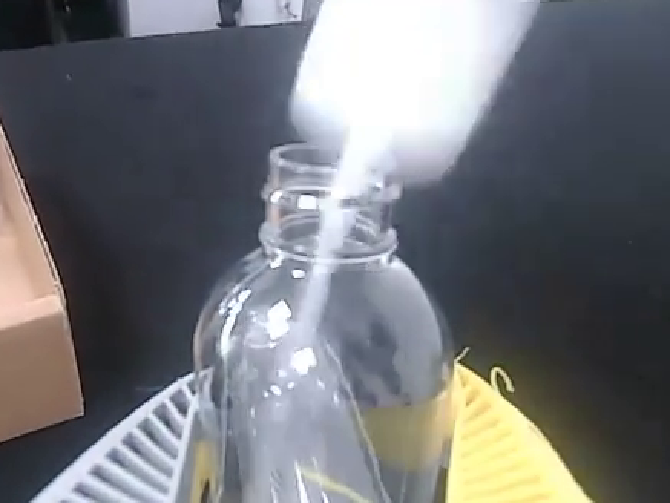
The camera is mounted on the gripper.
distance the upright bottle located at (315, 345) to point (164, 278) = 22.5 cm
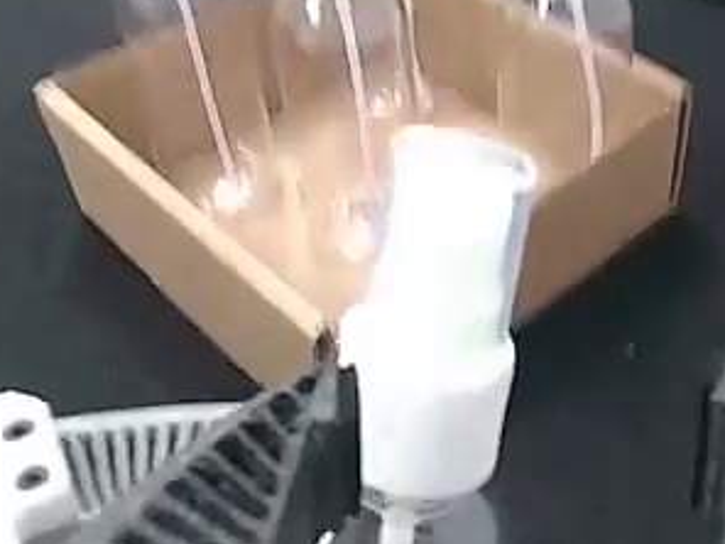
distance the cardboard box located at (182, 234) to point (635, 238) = 13.9 cm
